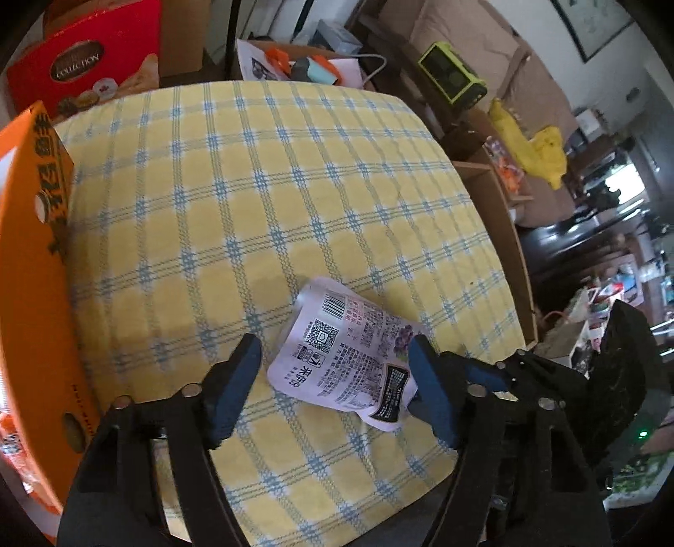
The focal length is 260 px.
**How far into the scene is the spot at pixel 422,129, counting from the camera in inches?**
11.0 in

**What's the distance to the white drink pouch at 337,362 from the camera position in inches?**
5.2 in

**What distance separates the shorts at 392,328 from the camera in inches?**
not in view

